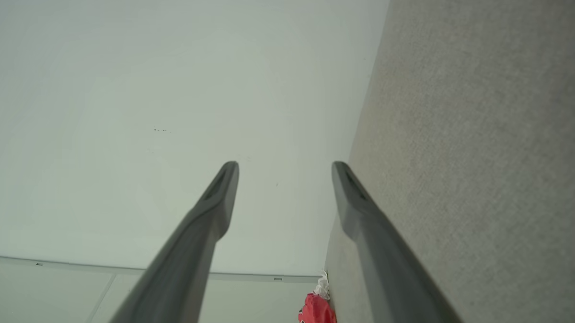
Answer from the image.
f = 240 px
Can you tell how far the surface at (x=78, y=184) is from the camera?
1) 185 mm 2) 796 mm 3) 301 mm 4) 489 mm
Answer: 2
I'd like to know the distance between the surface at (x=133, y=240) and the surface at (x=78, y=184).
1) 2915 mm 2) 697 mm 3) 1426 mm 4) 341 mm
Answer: 4
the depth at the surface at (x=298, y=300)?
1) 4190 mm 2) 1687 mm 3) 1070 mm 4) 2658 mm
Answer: 3
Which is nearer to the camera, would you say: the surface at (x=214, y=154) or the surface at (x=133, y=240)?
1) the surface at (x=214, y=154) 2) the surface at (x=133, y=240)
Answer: 1
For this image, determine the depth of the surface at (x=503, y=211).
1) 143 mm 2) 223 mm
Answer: 1
